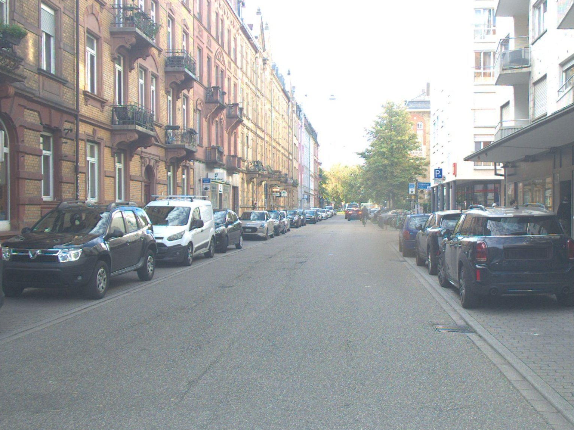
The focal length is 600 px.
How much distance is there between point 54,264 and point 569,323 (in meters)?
8.12

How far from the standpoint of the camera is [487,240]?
9.12 metres

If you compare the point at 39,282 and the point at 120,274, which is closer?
the point at 39,282

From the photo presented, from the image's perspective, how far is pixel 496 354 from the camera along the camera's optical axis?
6452mm

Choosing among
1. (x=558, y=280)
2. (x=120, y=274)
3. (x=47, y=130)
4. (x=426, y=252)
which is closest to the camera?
(x=558, y=280)

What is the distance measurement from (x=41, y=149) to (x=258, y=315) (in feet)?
40.2

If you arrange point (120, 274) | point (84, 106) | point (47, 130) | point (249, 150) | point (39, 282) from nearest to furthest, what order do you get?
point (39, 282)
point (120, 274)
point (47, 130)
point (84, 106)
point (249, 150)

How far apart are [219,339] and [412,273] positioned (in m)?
8.47

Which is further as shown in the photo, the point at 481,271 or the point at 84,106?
the point at 84,106

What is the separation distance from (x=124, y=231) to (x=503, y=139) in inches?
535

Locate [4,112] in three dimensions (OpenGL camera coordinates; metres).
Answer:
(-7.47, 2.60, -16.37)

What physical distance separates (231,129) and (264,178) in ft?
40.5

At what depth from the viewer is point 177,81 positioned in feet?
98.4

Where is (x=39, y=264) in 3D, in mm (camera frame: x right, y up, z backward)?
(-4135, -780, -10314)

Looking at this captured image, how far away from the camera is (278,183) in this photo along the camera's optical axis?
66157 mm

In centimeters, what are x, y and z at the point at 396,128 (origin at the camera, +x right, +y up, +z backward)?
(1160, 875, -6361)

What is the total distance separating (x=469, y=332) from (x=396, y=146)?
56674 mm

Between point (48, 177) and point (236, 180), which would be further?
point (236, 180)

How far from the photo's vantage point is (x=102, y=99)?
22.4 metres

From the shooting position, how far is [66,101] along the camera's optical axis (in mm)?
19950

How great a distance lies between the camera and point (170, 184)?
3161cm

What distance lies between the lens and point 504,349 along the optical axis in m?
6.61

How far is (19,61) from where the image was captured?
55.8 ft
